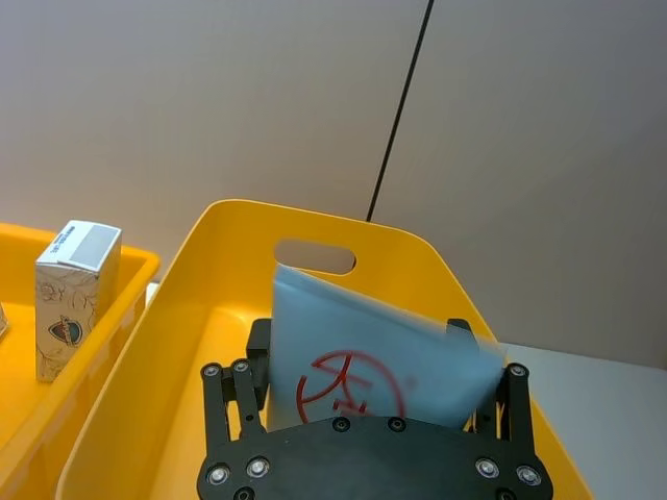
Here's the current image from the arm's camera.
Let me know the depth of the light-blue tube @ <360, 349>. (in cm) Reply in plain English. Its depth is about 13.5 centimetres.
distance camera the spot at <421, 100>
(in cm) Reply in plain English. Maybe 35.2 centimetres.
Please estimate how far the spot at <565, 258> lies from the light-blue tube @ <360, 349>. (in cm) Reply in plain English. 37.1 centimetres or so.
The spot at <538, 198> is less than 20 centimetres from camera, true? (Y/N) N
